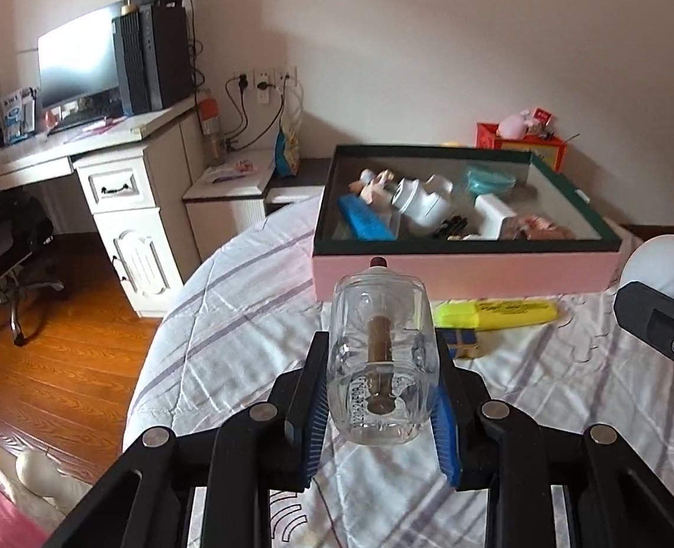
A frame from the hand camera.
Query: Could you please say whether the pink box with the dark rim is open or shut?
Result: Open, with items inside
Query: From pixel 239,141, how far is the blue packet at 464,339 (inches)?
Result: 52.6 inches
Query: The yellow highlighter at 494,313: how much farther than pixel 449,408 (inches)?
Result: 7.2 inches
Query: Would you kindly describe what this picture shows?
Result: A black gripper holds a clear, bottle-like object above a cloth-covered surface with a box of assorted items and a yellow marker, while a desk with a monitor stands in the background of the room.
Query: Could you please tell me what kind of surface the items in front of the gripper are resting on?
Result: They are resting on a surface covered with a pale, quilted-looking cloth with greyish stripes.
